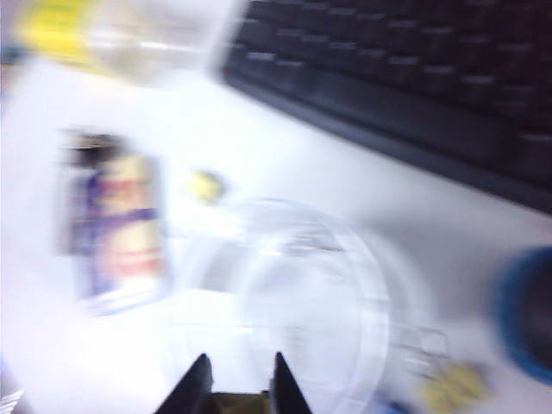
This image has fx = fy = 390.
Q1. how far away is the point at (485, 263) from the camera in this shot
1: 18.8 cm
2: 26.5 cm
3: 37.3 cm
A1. 1

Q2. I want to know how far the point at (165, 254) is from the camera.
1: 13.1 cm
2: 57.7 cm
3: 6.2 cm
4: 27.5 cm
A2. 4

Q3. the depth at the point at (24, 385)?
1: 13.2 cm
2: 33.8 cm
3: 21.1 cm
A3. 2

